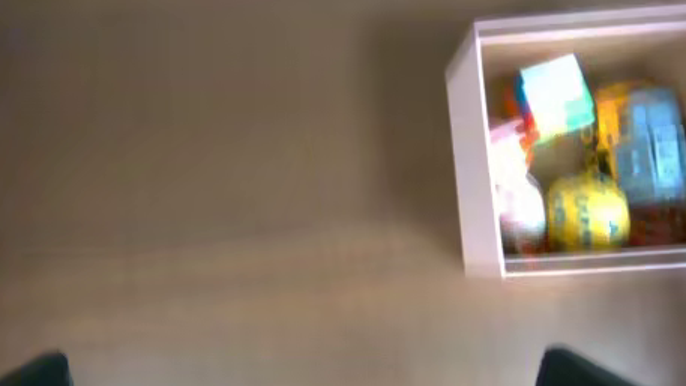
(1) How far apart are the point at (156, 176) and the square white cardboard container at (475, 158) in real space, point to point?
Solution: 30.3 centimeters
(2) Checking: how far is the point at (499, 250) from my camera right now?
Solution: 36.7 centimeters
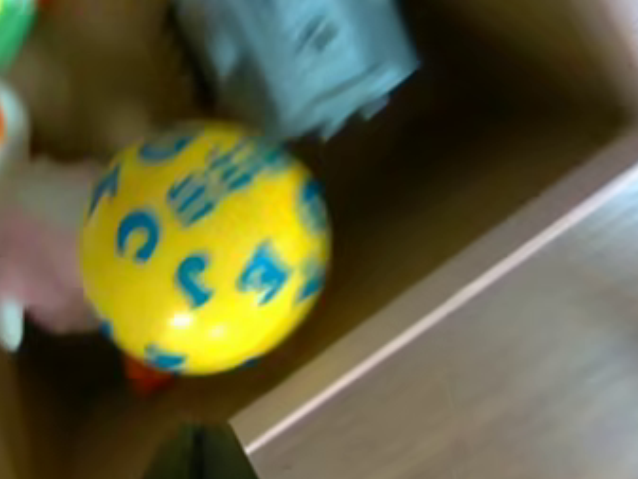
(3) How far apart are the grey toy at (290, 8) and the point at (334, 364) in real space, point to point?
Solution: 8.5 centimeters
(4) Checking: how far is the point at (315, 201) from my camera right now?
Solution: 15.3 centimeters
